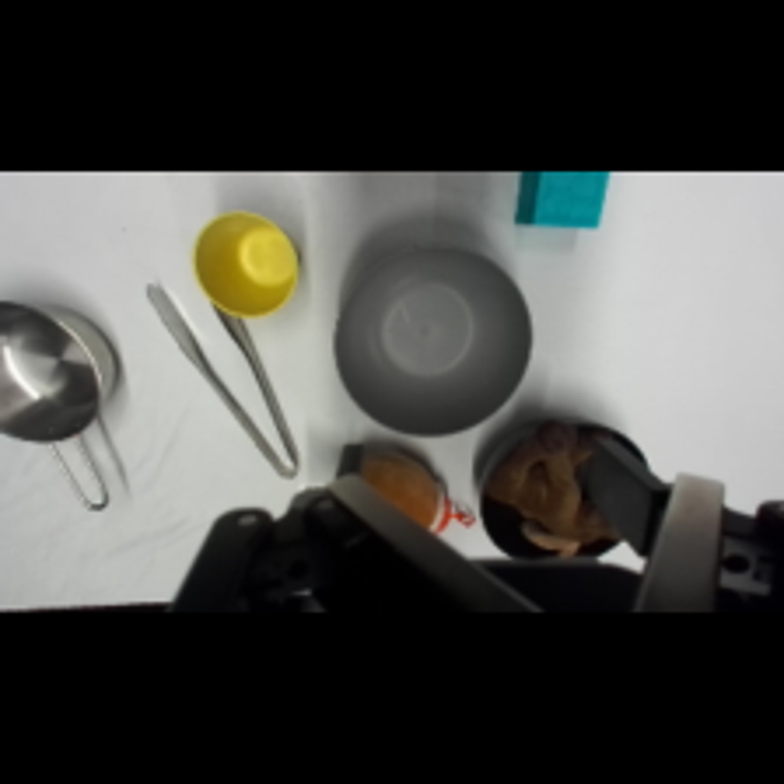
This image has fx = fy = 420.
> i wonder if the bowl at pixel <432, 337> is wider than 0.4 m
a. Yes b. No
b
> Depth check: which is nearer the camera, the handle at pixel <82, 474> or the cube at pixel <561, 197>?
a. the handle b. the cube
b
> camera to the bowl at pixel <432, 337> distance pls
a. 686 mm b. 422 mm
b
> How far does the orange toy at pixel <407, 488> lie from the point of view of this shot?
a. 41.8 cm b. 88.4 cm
a
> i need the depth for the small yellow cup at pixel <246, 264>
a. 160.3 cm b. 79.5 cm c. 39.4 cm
c
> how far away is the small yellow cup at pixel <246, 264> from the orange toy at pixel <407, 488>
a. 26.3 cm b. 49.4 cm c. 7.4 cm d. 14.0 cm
a
